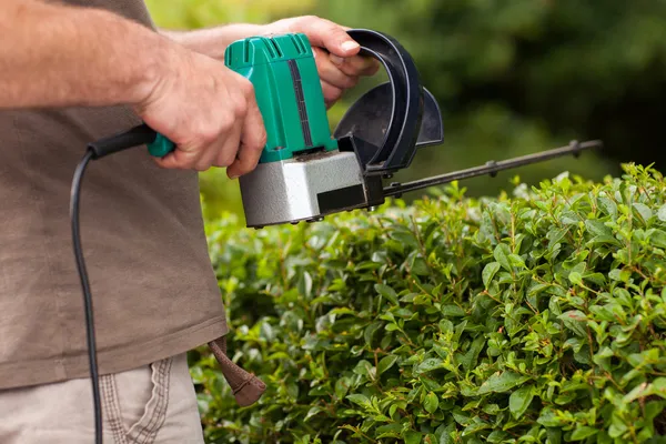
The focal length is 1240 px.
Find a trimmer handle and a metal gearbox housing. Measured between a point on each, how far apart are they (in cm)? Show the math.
Trimmer handle: pixel (391, 110), depth ≈ 135.9 cm
Metal gearbox housing: pixel (302, 189), depth ≈ 125.9 cm
Gap across the image ≈ 13.0 cm
Depth gap = 135.9 - 125.9 = 10.0 cm
Distance = √(gap across the image² + depth gap²) = √(13.0² + 10.0²) = 16.4 cm
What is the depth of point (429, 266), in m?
1.425
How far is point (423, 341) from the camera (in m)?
1.381
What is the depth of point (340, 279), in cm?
151.7
